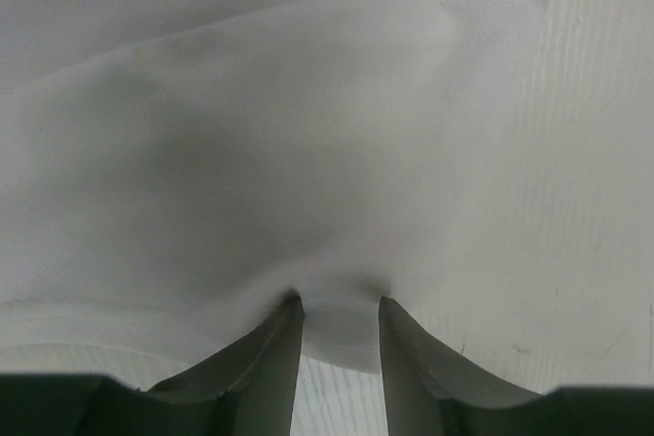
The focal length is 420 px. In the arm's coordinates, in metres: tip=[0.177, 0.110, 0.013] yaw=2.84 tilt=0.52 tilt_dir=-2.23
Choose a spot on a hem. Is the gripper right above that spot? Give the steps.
Hem: at (339, 328)
Where the gripper would land: (333, 305)
Gap right in the image ≈ 0.002 m
Gap up in the image ≈ -0.010 m
Image right, in the arm's axes = (cos(yaw), sin(yaw)) = (cos(2.84), sin(2.84)) = (-0.955, 0.297)
Image up, in the arm's axes = (-sin(yaw), cos(yaw)) = (-0.297, -0.955)
Move = gap right * image right + gap up * image up = 0.002 * (-0.955, 0.297) + (-0.010) * (-0.297, -0.955) = (0.001, 0.010) m
Target = tip + move = (0.177, 0.110) + (0.001, 0.010) = (0.178, 0.120) m
Distance to move = sqrt(0.001^2 + 0.010^2) = 0.010 m
Lined up (within 0.02 m)? 0.010 < 0.02, so yes
